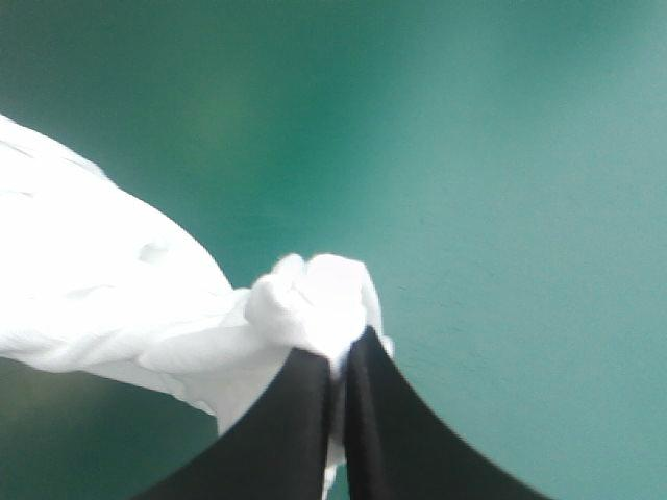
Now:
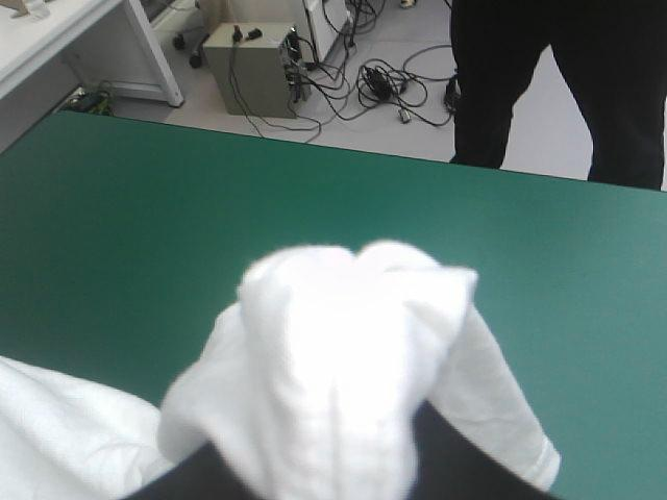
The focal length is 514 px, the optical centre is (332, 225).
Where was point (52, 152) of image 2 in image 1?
out of view
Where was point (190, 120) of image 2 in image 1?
out of view
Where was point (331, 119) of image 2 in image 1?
out of view
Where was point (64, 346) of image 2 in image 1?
[53, 84]
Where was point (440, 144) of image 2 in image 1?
out of view
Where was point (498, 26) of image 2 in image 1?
out of view
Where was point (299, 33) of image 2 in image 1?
out of view
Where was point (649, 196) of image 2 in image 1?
out of view
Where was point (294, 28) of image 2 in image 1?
out of view
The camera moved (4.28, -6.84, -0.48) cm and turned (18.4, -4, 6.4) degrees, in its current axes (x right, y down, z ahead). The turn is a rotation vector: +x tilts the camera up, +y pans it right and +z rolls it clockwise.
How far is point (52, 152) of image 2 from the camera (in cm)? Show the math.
Match in image 1: out of view, so can't triangulate
Estimated depth ≈ 83.6 cm
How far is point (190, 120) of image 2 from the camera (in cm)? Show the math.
Match in image 1: out of view, so can't triangulate
Estimated depth ≈ 236.3 cm
